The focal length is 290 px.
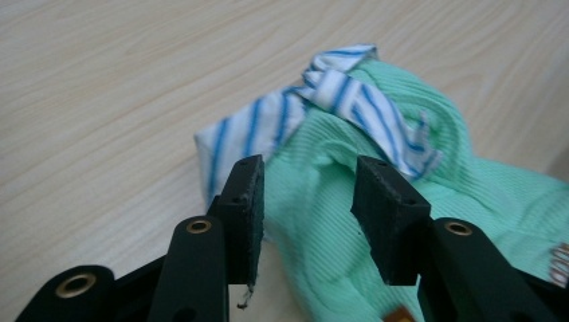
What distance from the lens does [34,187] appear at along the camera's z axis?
6.22 inches

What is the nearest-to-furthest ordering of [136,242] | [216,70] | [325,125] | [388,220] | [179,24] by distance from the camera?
[388,220] < [325,125] < [136,242] < [216,70] < [179,24]

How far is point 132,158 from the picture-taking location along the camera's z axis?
170 millimetres

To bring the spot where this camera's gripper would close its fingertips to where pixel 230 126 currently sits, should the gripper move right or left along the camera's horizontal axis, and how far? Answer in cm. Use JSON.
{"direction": "left", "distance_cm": 3.3}

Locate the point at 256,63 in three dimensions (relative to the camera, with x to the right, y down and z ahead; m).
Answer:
(-0.019, -0.071, 0.214)

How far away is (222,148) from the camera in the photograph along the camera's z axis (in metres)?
0.12

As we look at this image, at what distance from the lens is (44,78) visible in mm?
195

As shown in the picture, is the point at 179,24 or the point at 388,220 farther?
the point at 179,24

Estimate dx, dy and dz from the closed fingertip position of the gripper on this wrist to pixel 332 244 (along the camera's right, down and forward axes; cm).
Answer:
(1.0, 2.9, 0.8)

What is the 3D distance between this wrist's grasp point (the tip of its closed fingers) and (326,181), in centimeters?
2.0

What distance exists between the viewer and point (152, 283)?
64mm

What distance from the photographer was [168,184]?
0.537ft

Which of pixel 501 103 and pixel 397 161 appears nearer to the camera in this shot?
pixel 397 161

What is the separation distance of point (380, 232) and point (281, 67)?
0.16m

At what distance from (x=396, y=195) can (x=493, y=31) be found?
10.60 inches

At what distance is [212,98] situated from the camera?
0.642 feet

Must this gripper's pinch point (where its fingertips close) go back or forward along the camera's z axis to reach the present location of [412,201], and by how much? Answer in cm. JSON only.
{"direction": "back", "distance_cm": 4.0}

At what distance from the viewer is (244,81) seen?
20.5cm

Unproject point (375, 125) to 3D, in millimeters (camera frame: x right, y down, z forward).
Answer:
(41, -16, 129)

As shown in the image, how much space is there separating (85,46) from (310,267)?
0.22 metres

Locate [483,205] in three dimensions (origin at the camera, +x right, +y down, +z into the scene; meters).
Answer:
(0.107, 0.024, 0.154)

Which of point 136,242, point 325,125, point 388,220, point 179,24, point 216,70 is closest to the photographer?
point 388,220

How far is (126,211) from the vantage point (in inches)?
6.09

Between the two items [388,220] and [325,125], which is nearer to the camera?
[388,220]

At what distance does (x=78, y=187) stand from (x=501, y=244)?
0.733ft

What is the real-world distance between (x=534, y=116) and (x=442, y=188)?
0.395 ft
